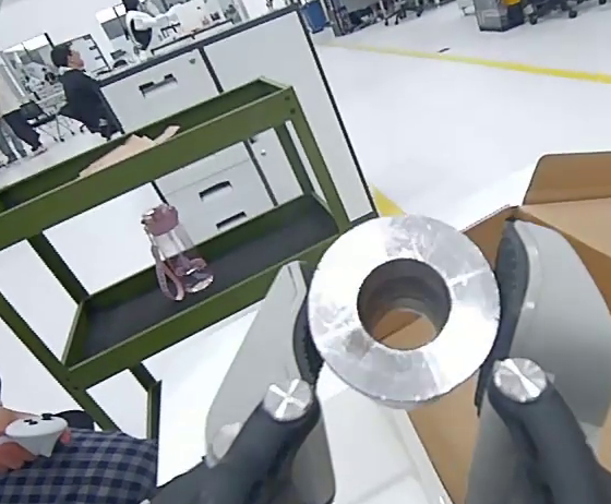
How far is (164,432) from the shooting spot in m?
0.597

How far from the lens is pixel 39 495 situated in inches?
28.60

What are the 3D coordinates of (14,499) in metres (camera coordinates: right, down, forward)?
(-0.370, 0.316, 0.729)

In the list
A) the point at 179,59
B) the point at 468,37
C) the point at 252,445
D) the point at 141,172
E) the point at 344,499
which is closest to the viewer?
the point at 252,445

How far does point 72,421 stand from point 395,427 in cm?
77.2

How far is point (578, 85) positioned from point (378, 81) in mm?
1998

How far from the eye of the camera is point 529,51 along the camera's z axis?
3417 millimetres

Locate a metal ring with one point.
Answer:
[404, 322]

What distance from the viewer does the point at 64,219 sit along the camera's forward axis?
3.349 feet

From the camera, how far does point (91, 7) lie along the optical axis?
21.189 ft

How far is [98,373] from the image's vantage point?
114.1 centimetres

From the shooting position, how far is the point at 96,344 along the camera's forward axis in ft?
4.155

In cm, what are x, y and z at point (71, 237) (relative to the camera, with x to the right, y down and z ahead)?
(-150.6, -8.8, 374.1)

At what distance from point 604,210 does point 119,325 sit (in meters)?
1.117

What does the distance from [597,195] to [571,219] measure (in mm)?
89

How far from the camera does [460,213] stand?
0.687 meters

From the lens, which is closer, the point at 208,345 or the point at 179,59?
the point at 208,345
